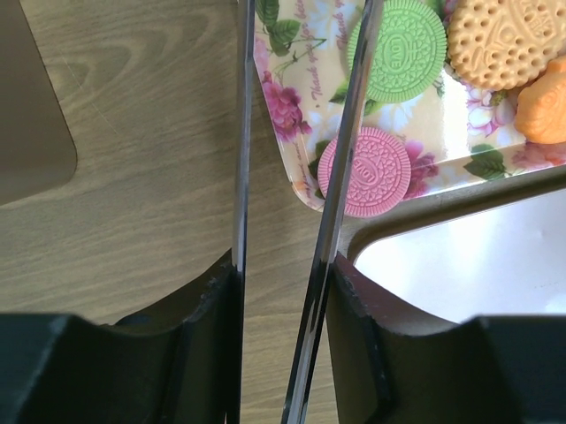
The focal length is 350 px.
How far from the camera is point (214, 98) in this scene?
18.2 centimetres

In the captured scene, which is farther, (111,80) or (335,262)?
(111,80)

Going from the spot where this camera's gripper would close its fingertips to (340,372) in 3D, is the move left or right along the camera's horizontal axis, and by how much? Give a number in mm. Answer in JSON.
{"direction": "right", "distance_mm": 18}

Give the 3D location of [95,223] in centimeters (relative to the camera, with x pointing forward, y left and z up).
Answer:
(21.1, 11.8, -0.5)

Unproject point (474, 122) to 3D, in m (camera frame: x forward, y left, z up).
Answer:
(0.170, -0.094, 0.046)

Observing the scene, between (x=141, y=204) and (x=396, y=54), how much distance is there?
15.9 centimetres

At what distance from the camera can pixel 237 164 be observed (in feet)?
0.62

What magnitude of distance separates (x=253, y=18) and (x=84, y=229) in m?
0.16

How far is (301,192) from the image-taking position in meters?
0.18

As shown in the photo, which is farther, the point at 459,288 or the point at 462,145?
the point at 459,288

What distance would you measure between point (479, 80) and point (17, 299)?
0.31m

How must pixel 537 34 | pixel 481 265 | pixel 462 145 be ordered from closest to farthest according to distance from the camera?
1. pixel 537 34
2. pixel 462 145
3. pixel 481 265

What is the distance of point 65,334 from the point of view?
0.04 metres

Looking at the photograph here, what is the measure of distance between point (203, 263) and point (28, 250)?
0.383 feet

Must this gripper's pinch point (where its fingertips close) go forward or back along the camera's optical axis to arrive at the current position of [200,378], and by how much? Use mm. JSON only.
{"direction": "back", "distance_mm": 75}

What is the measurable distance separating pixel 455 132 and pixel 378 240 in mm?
68

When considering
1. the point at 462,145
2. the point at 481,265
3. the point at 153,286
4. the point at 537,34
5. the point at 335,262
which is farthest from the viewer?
the point at 153,286

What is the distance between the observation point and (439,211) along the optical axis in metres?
0.19

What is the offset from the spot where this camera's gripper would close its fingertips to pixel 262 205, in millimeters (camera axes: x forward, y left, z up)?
(48, 12, 23)

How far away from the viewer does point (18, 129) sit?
0.16m

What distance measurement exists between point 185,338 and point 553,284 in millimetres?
215

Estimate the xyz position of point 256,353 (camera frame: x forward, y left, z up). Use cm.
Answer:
(23.0, 2.0, -9.3)

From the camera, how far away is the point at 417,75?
0.16 metres

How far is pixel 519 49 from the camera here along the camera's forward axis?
0.15 metres

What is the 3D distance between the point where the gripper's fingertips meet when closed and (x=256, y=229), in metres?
0.06

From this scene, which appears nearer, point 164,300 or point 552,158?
point 164,300

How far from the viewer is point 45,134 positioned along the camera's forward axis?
0.18 m
